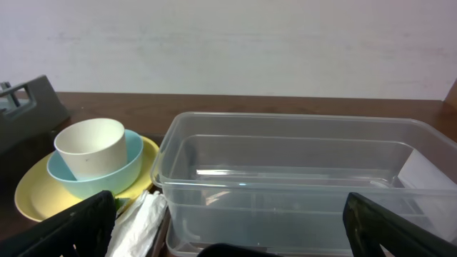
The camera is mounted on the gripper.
Were the cup exchanged with an item placed at the very middle of the picture, in which direction, right or left, would the item be carried?
Left.
Does moving the cup to the image centre require increasing its x-coordinate?
Yes.
